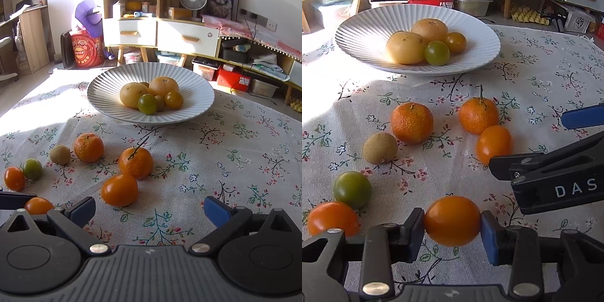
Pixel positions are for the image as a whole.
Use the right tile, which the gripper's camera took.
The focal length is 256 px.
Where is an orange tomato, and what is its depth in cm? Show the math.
Pixel: (452, 221)
Edges: (450, 246), (453, 195)
Apparent size = √((453 − 450)² + (246 − 195)²) = 51 px
Physical size ≈ 3.0 cm
Distance = focal length × physical size ÷ apparent size = 256 × 3.0 ÷ 51 = 15.1 cm
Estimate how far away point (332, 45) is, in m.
0.298
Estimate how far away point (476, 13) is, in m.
1.235
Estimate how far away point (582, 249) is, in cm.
8.3
